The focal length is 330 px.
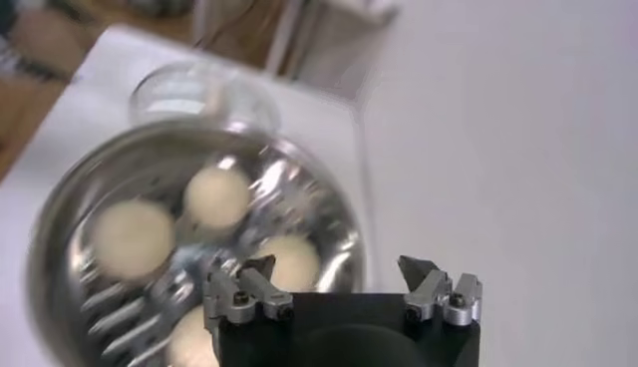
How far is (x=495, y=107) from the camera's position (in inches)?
17.31

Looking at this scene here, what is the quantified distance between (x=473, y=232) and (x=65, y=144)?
0.64 metres

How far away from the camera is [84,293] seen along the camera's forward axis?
0.991 feet

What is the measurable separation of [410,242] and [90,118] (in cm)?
59.4

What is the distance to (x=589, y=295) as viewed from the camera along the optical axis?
28.1 centimetres

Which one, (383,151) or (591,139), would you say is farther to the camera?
(383,151)

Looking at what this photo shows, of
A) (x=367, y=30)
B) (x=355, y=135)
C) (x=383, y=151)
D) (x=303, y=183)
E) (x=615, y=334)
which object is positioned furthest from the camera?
(x=367, y=30)

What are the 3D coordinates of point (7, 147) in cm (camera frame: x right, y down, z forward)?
(-108.9, -13.1, 112.0)

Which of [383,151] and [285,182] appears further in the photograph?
[383,151]

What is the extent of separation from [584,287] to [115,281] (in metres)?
0.44

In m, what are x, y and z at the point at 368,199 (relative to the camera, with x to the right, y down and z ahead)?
(0.100, 0.033, 0.716)

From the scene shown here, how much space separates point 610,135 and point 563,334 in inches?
7.37

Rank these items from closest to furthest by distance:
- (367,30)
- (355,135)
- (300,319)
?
(300,319) < (355,135) < (367,30)

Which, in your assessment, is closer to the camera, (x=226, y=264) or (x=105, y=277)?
(x=105, y=277)

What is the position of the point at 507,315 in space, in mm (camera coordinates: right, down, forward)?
(198, 139, 346)

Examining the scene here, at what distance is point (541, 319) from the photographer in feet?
1.02

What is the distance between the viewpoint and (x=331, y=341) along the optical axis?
0.13 m

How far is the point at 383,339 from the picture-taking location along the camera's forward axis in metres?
0.13

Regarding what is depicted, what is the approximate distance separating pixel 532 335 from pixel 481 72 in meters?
0.36

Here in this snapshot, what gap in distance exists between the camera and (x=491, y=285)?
1.227ft

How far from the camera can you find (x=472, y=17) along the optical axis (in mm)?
537

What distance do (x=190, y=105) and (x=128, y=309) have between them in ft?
1.52

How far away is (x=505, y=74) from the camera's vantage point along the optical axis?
1.436ft
